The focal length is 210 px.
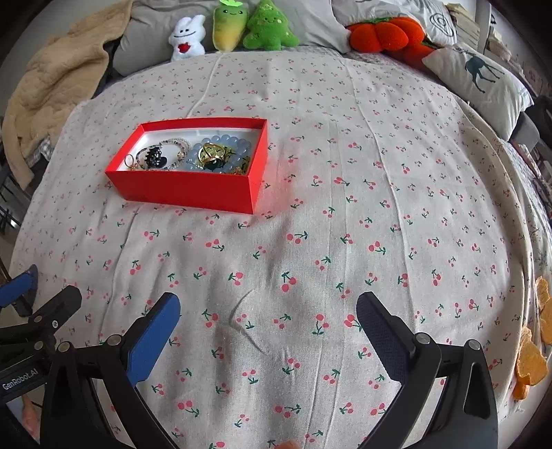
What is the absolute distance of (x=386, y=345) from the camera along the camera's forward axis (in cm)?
6.9

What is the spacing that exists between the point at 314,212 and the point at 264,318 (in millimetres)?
111

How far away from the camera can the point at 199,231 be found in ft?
0.684

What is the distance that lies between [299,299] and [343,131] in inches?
9.42

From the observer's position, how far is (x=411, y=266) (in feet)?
0.573

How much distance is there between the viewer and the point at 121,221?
0.706 ft

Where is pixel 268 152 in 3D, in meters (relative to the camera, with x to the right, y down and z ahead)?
(-0.001, -0.105, 0.263)

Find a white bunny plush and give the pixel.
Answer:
[186,37]

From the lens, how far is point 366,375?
12.5cm

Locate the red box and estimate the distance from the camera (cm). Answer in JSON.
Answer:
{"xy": [188, 188], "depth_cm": 19.4}

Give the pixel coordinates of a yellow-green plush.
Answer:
(230,24)

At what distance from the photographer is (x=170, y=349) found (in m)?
0.146

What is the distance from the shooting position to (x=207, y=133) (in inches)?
9.08

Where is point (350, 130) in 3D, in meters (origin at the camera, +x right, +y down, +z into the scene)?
(0.117, -0.150, 0.268)

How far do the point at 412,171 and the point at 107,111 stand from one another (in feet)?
2.295

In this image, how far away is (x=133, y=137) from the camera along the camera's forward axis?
21.9cm

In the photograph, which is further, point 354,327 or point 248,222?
point 248,222

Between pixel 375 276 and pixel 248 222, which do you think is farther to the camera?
pixel 248 222

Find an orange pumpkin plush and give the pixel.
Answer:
[386,35]

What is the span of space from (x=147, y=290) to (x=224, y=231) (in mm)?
99

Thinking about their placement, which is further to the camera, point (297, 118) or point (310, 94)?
point (310, 94)

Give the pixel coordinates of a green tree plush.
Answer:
(269, 27)

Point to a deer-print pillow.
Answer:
(479,79)
